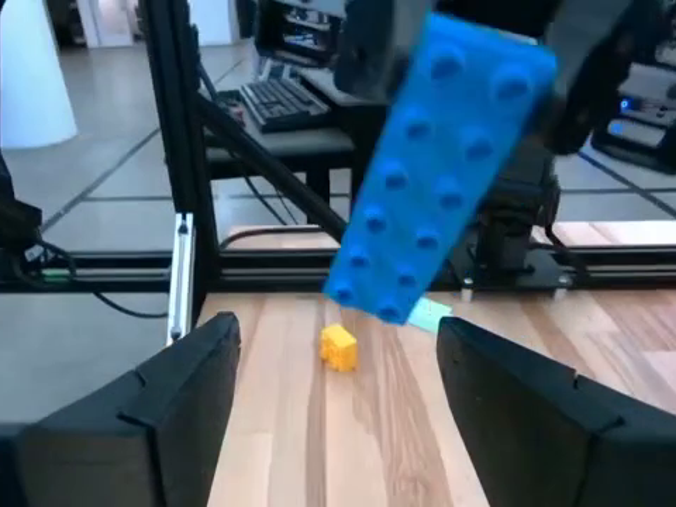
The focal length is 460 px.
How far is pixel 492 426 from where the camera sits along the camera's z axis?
8.5 cm

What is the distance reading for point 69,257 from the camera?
22.46 inches

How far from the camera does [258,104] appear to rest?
1.031 m

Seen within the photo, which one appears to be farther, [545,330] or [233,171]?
[233,171]

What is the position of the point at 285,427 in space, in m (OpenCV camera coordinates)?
(-0.045, 0.146, 0.382)

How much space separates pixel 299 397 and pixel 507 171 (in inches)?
12.10

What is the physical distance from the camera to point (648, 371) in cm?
45.3

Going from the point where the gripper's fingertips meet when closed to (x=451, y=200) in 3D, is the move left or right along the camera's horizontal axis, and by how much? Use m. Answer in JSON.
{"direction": "right", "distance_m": 0.028}

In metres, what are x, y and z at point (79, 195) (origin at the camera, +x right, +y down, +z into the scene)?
(-1.675, -0.380, 2.832)

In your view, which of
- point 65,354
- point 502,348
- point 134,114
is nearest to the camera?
point 502,348

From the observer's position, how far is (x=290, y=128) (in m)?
0.932

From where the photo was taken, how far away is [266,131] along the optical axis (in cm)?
92.1

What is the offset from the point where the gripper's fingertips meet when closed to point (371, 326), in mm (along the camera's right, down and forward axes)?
(34, 59, 392)

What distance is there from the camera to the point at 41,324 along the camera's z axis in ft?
5.865

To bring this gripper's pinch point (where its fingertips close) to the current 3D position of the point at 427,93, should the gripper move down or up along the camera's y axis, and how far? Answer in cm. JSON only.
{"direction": "up", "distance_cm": 5.7}

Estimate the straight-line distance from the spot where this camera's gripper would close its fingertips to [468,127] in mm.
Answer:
58

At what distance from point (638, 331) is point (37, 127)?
4.259 meters

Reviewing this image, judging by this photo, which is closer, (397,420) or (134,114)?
(397,420)

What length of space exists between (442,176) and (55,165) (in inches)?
154.71

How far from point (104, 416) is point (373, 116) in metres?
0.875

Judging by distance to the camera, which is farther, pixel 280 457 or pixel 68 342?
pixel 68 342

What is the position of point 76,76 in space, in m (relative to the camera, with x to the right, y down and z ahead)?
(-3.047, -2.067, 5.087)

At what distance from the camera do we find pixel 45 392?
147.2cm

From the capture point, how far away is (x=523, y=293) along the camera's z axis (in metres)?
0.559

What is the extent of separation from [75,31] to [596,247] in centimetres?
609.6

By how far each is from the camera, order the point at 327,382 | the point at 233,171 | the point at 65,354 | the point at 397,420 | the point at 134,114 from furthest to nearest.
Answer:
the point at 134,114 > the point at 65,354 > the point at 233,171 > the point at 327,382 > the point at 397,420

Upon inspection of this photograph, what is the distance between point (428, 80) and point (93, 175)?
11.633ft
